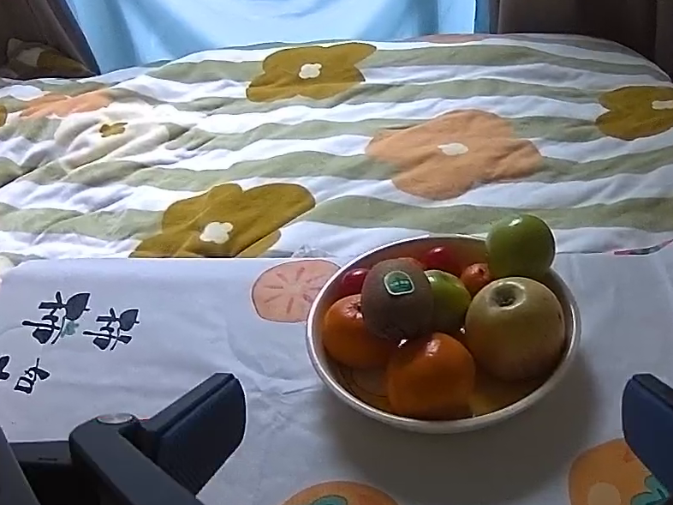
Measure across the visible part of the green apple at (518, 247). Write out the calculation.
True size ≈ 5.3 cm
Endpoints: (485, 247), (556, 247)
Size in the image = 556 - 485 = 71 px
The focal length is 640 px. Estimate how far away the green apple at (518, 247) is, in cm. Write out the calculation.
Depth = focal length * true size / size in the image = 640 * 5.3 / 71 = 47.8 cm
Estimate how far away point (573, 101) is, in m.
1.194
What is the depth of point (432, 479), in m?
0.390
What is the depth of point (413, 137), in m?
1.110
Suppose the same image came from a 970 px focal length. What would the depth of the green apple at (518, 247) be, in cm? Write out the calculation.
Depth = focal length * true size / size in the image = 970 * 5.3 / 71 = 72.4 cm
